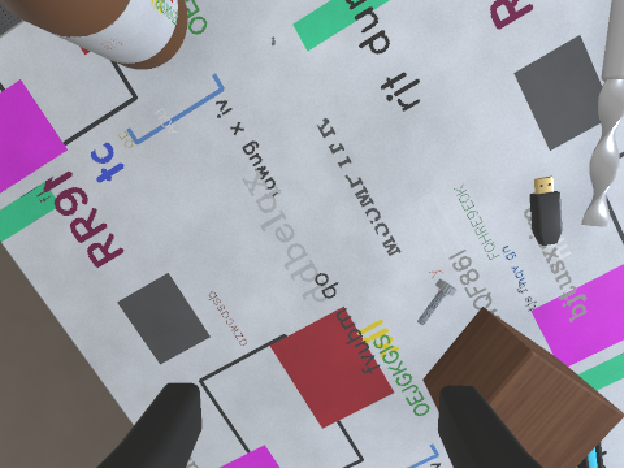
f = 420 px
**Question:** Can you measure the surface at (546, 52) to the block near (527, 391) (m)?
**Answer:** about 0.145 metres

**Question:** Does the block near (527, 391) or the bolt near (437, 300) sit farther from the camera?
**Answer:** the bolt

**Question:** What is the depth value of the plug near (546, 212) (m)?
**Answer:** about 0.196 metres

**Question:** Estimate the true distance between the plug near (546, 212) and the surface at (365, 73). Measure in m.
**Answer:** about 0.104 metres

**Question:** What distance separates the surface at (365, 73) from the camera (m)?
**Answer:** about 0.191 metres

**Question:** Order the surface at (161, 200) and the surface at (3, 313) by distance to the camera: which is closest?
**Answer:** the surface at (161, 200)

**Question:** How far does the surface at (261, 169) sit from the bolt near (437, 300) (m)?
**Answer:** about 0.105 metres

